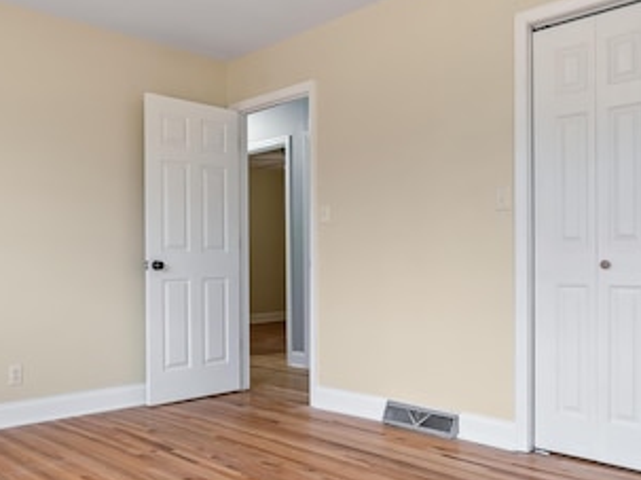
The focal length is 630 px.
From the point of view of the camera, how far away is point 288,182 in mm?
6305

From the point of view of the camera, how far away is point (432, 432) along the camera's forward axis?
3.52m

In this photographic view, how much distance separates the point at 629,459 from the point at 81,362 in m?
3.17

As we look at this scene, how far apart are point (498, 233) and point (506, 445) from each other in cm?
109

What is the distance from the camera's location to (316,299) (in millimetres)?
4267

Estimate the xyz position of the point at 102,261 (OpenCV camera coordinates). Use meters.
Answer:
(-1.46, 0.14, 4.18)

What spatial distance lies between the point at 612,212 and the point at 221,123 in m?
2.79

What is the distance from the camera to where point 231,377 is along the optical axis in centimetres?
472

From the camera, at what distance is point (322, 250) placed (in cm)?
426

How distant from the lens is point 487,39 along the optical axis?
11.2 feet

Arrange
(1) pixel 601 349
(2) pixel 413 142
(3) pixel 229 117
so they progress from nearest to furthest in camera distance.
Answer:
(1) pixel 601 349 → (2) pixel 413 142 → (3) pixel 229 117

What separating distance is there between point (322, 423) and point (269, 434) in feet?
1.29

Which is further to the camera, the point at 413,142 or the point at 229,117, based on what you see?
the point at 229,117

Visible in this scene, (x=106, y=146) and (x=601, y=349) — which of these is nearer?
(x=601, y=349)

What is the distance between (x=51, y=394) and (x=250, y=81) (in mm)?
2617

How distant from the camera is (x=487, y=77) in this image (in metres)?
3.41

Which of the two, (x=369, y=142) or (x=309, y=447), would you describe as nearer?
(x=309, y=447)

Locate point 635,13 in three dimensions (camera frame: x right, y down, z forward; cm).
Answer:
(142, -102, 299)

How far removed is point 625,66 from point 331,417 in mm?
2520

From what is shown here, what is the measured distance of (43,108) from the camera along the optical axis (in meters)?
3.92

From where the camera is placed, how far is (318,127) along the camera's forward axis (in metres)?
4.28

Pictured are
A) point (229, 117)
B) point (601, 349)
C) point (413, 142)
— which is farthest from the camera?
point (229, 117)

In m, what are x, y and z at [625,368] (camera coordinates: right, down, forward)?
(1.40, 0.60, 2.97)
